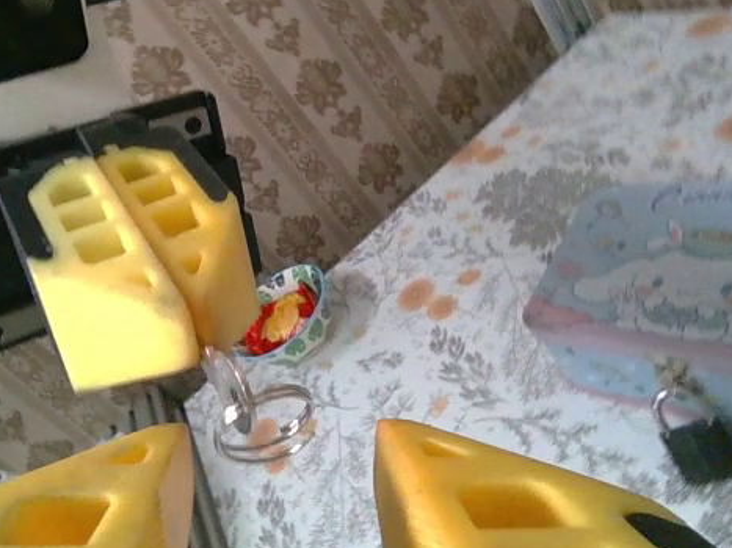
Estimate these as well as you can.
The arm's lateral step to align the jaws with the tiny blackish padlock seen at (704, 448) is 0.229 meters right.
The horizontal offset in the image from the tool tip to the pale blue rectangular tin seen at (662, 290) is 0.222 meters right.
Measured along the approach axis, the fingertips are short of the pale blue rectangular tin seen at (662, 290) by 0.225 meters.
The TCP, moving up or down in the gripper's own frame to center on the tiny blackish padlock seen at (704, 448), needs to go 0.176 meters down.
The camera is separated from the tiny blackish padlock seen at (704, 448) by 0.322 meters.
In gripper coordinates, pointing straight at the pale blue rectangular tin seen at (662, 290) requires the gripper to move down.
